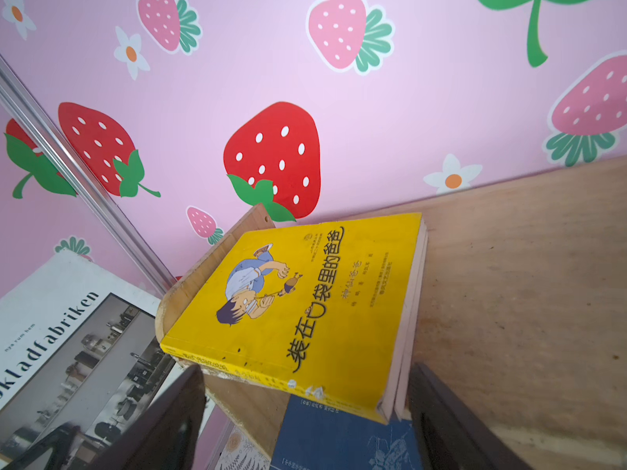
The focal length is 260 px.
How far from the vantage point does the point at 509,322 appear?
0.482ft

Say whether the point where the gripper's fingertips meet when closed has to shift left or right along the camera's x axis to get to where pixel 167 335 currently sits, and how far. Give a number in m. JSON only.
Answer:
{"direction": "left", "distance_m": 0.131}

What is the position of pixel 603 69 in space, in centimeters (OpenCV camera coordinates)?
(26.7, -14.3, 24.7)

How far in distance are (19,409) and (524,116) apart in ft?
1.841

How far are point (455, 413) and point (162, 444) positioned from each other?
77 mm

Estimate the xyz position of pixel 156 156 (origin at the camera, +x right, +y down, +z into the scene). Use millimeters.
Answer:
(-287, -135, 471)

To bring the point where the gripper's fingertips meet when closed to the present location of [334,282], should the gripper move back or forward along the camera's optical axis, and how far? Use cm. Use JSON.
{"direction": "forward", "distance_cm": 9.9}

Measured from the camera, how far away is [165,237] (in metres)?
0.586

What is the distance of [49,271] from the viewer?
0.299m

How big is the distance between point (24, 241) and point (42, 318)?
304 millimetres

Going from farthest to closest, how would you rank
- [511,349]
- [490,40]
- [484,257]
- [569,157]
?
[569,157] > [490,40] > [484,257] > [511,349]

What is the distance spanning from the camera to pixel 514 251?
0.182 m

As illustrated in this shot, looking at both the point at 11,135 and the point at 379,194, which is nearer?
the point at 379,194

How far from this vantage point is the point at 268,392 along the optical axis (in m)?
0.334

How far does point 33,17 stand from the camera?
1.302ft

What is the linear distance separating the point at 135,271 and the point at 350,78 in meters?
0.604

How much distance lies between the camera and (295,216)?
0.448m

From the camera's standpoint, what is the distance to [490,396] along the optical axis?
125mm

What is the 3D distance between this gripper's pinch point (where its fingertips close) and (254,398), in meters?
0.267

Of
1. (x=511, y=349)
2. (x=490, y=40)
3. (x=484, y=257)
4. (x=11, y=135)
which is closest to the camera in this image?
(x=511, y=349)

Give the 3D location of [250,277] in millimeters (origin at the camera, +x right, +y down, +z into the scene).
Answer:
(-61, 37, 252)

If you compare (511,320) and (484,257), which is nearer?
(511,320)

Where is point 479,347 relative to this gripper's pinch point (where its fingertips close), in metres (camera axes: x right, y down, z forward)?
(0.092, 0.008, 0.049)

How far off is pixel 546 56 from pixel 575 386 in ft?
0.926

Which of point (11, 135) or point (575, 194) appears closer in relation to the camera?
point (575, 194)

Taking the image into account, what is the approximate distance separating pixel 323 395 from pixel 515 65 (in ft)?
1.083

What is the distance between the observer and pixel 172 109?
1.353 ft
